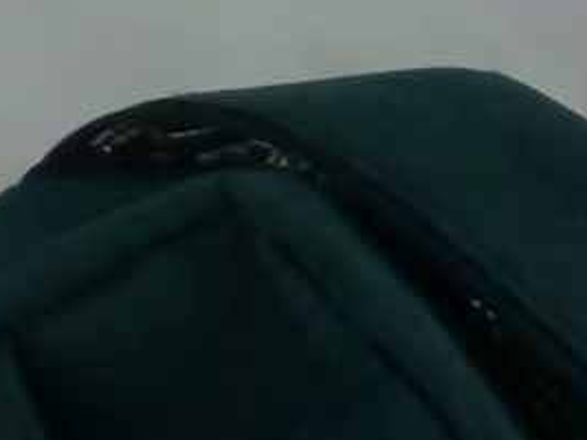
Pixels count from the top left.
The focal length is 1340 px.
Q1. I need to know which of pixel 462,9 and pixel 91,31 is farther from the camera.
A1. pixel 462,9

Q2. I need to know which of pixel 585,56 and pixel 27,84 is farther from the camera.
A2. pixel 585,56

Q3. distance from camera to pixel 113,14 (inches)?
A3. 17.4

Q4. What's the 3D distance pixel 27,84 to pixel 462,9 (inches)?
A4. 8.6

Q5. Say the depth of pixel 124,49. In inches, please.
A5. 17.2

Q6. How long would a straight line from pixel 124,49 to pixel 113,14 be (inches)?
A6. 0.6

